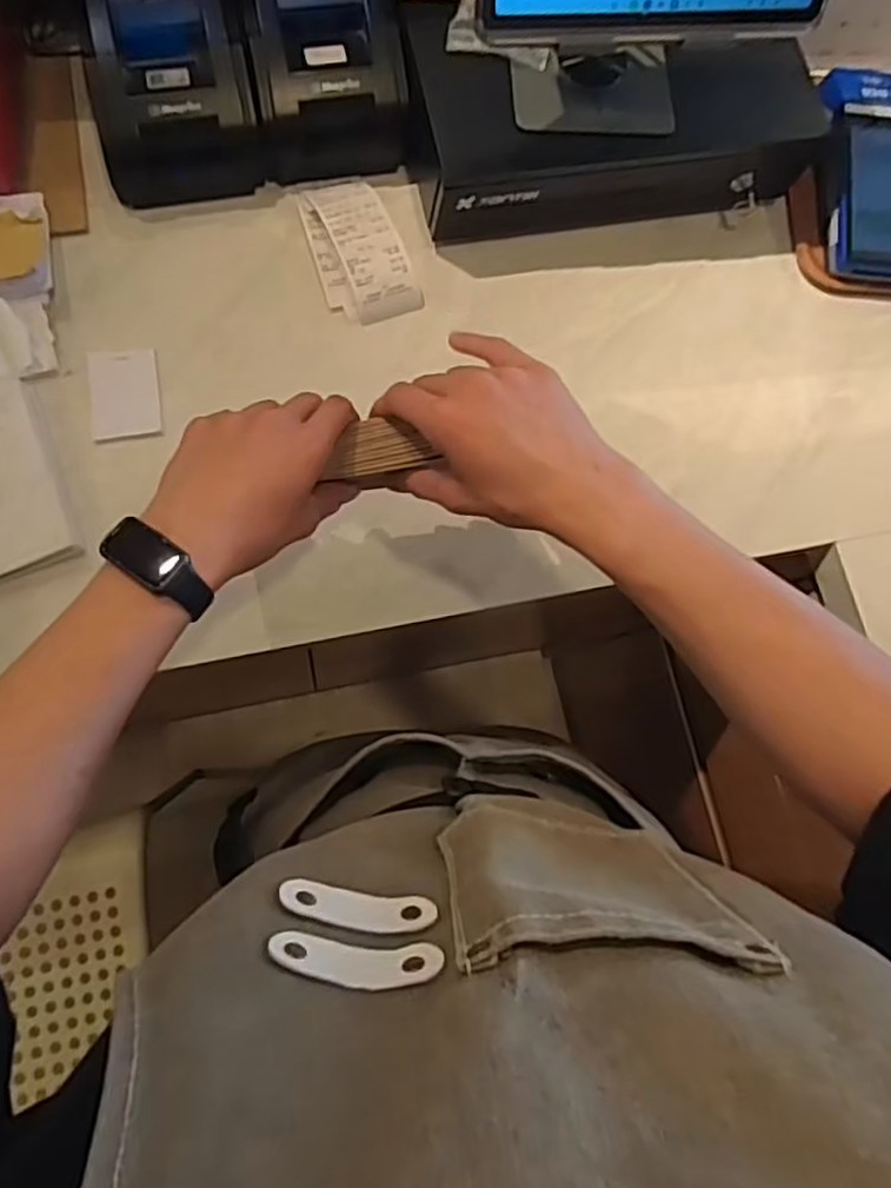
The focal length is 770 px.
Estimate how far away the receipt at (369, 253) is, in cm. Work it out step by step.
Edge pixels: (337, 184), (383, 321)
Real span ~ 12.5 cm
Apparent span = sqrt((383 - 337)**2 + (321 - 184)**2) = 145 px
Depth = focal length * real span / apparent span = 770 * 12.5 / 145 = 66.4 cm
